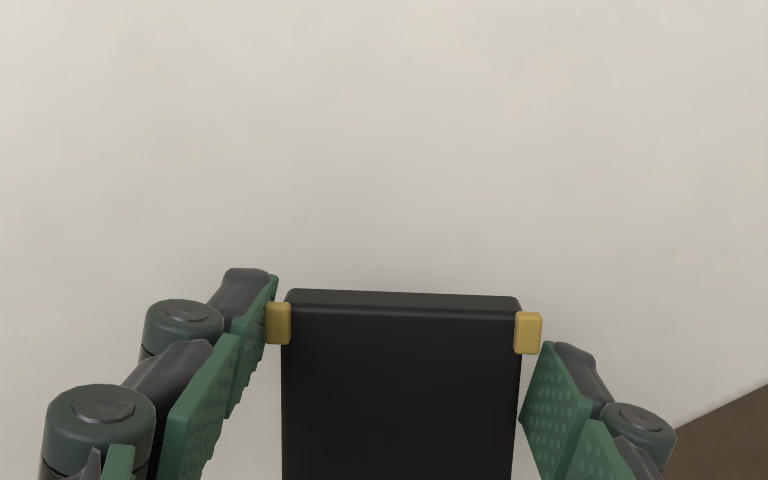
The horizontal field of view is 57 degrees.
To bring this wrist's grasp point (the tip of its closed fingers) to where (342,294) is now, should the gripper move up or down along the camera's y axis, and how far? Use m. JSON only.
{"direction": "up", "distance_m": 0.020}

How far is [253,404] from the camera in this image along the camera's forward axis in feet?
0.848

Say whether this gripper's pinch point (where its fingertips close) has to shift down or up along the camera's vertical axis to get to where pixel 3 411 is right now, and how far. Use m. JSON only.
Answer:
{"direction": "down", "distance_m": 0.030}

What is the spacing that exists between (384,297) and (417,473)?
0.047 m

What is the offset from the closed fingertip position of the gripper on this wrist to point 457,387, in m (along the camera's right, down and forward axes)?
(0.014, 0.003, 0.007)

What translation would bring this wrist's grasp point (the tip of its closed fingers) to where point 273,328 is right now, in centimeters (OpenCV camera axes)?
(-3.0, -1.3, -0.1)

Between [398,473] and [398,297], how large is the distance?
4.6 cm

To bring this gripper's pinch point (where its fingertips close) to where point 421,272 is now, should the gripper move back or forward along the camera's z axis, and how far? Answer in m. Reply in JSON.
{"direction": "forward", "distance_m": 0.074}

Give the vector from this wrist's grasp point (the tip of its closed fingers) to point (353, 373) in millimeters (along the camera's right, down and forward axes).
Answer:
(-12, -1, 6)

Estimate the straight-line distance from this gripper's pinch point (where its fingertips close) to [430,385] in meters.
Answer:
0.010

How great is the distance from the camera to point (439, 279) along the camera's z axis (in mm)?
243

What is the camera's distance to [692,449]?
1123 mm

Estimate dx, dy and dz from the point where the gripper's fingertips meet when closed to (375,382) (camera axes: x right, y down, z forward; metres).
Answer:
(-0.006, 0.001, 0.007)

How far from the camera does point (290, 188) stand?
23.6 centimetres

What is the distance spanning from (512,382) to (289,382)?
5.5 centimetres

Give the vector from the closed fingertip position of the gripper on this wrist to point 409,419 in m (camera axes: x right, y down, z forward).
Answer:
(0.002, 0.011, 0.009)

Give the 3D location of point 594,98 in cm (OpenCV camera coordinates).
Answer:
(6.7, -4.5, 22.5)

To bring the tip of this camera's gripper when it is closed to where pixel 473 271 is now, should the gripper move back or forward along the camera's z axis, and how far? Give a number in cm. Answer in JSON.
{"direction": "forward", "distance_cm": 7.3}

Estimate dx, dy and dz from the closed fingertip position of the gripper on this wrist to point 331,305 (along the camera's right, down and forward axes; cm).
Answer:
(-1.7, -1.8, 0.3)

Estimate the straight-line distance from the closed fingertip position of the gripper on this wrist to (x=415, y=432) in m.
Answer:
0.018
